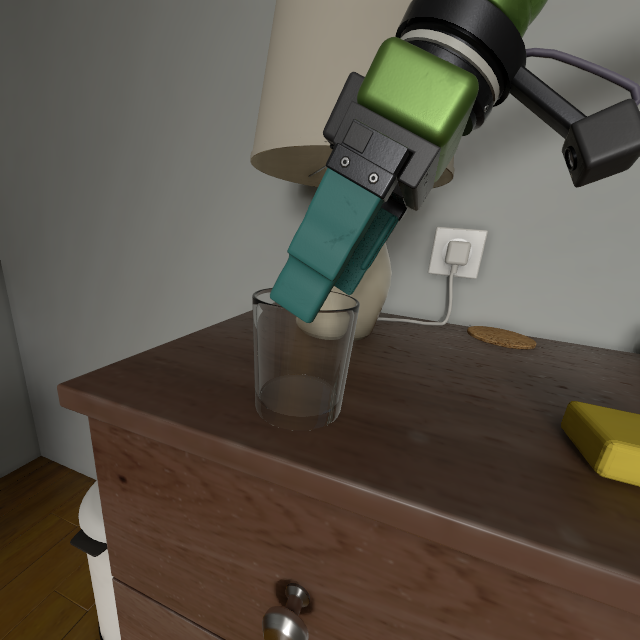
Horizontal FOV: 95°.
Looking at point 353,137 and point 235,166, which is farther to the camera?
point 235,166

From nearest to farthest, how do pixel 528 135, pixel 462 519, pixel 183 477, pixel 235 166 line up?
pixel 462 519 < pixel 183 477 < pixel 528 135 < pixel 235 166

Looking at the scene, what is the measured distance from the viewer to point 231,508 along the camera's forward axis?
22.7 centimetres

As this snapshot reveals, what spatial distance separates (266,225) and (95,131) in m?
0.512

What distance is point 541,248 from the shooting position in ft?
1.597

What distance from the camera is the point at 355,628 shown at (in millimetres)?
214

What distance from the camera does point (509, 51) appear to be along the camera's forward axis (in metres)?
0.134

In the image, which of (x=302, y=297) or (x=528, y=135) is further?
(x=528, y=135)

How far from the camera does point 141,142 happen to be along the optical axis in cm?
68.2

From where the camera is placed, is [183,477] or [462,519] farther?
[183,477]

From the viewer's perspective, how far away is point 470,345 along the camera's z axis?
438 mm

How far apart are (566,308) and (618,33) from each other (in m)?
0.386

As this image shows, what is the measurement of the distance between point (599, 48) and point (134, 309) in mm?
1057

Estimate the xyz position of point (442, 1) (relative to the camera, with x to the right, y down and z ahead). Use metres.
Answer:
(0.055, -0.142, 0.131)

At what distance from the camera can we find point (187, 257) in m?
0.717

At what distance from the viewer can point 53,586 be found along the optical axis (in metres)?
0.762

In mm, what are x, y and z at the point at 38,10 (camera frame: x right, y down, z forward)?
(-662, -728, 687)

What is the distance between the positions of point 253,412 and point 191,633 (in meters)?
0.255

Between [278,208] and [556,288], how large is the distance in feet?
1.750

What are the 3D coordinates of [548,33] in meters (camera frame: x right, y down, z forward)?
(0.332, -0.416, 0.424)

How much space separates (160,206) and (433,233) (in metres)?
0.629

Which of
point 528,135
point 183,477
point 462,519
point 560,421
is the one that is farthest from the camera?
point 528,135

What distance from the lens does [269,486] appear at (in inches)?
8.20
